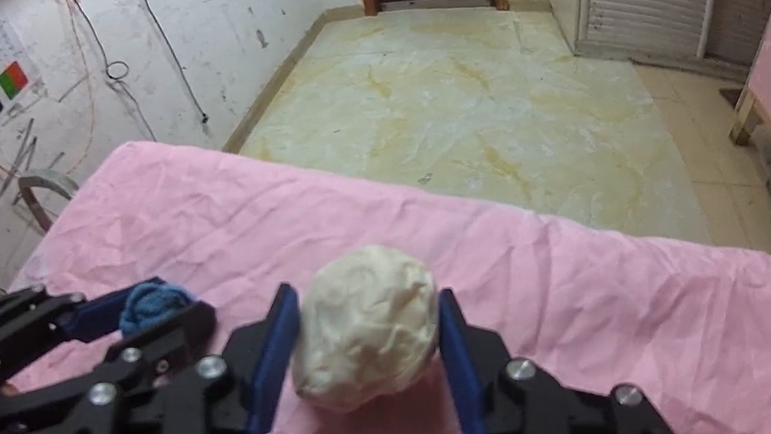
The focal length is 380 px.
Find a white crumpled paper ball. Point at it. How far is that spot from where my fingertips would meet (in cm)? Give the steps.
Where the fingertips would meet: pixel (368, 312), depth ≈ 12.9 cm
White crumpled paper ball: pixel (366, 336), depth ≈ 9.6 cm
Ahead = object depth − fingertip depth = 9.6 − 12.9 = -3.3 cm
Right of the fingertips ≈ -0.1 cm
Down from the fingertips ≈ -0.3 cm
Distance = √(ahead² + right² + down²) = √((-3.3)² + (-0.1)² + (-0.3)²) = 3.3 cm
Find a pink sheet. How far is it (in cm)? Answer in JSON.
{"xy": [633, 313], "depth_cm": 11.2}
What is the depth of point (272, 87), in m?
1.750
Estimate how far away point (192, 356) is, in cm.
14.2
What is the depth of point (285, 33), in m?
1.831
